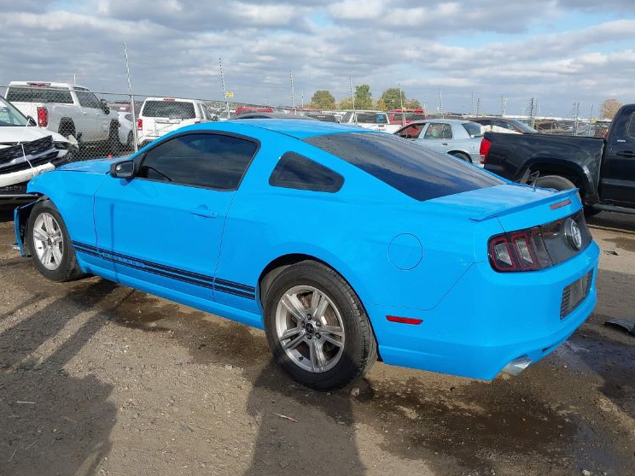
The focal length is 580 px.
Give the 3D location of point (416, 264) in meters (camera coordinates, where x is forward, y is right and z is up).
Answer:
(2.96, 0.50, -0.13)

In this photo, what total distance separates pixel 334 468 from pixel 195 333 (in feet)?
6.18

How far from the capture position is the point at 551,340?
305 centimetres

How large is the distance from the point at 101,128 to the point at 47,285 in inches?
457

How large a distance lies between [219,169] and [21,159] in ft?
15.7

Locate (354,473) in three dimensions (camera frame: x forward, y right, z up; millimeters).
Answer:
(2738, 174, -1104)

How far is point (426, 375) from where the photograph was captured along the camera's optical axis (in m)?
3.80

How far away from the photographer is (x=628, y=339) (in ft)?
14.5

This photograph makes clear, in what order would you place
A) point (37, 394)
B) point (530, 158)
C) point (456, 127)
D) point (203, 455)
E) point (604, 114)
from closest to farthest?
point (203, 455), point (37, 394), point (530, 158), point (456, 127), point (604, 114)

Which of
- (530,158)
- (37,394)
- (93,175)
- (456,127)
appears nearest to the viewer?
(37,394)

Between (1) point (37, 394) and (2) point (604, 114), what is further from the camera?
(2) point (604, 114)

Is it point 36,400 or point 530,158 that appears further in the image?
point 530,158

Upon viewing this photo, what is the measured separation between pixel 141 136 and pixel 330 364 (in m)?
13.8

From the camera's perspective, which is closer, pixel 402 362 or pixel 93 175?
pixel 402 362

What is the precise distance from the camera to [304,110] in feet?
71.4

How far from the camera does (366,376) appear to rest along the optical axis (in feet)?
12.3

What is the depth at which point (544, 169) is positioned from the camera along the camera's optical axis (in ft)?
28.3

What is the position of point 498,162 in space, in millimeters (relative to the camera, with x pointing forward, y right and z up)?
(8887, 2763, 1144)

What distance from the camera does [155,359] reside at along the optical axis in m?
3.88

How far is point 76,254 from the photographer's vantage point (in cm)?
497

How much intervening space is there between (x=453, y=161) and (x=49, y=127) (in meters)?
12.1

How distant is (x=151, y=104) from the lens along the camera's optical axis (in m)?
15.4

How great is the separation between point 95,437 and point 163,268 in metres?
1.43
